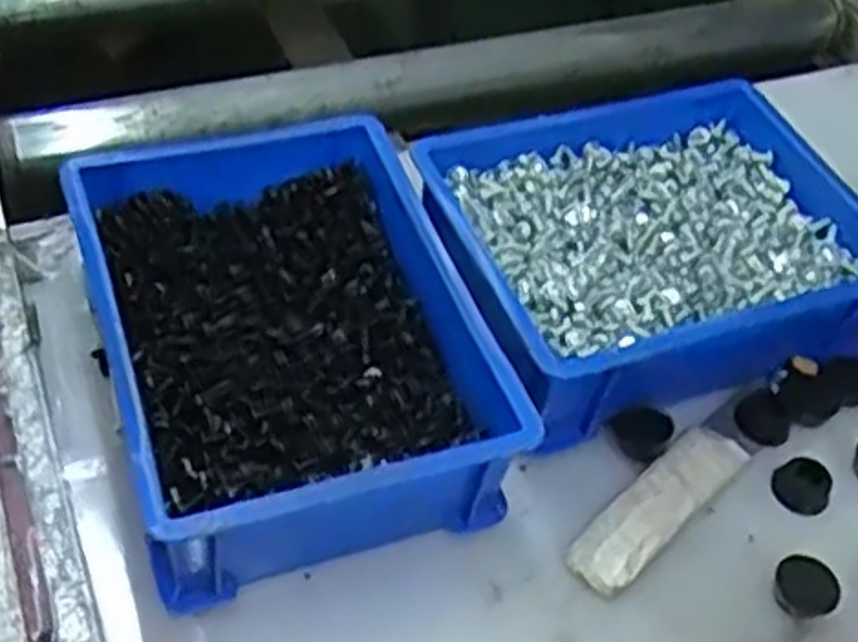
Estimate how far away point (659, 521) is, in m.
0.433
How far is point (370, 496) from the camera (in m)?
0.411
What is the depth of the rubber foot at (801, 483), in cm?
45.1
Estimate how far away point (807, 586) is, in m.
0.411
